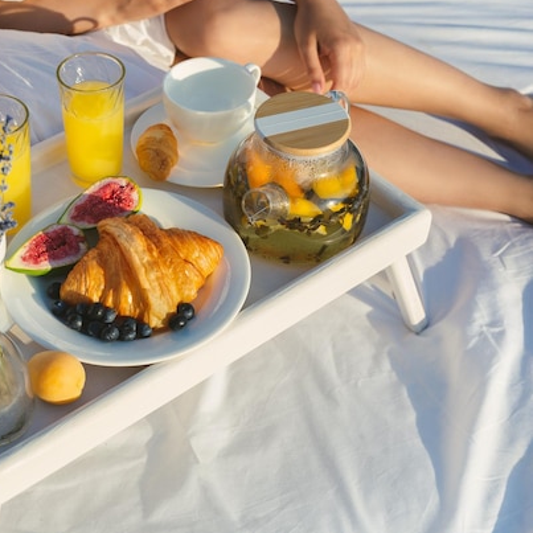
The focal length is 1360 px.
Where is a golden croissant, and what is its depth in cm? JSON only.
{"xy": [142, 269], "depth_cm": 134.7}
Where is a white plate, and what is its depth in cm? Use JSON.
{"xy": [160, 343], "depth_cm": 133.4}
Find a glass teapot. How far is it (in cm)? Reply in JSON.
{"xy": [298, 180], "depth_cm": 138.4}
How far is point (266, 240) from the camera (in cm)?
143.2
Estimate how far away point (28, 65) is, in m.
1.723
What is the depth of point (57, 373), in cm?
128.1
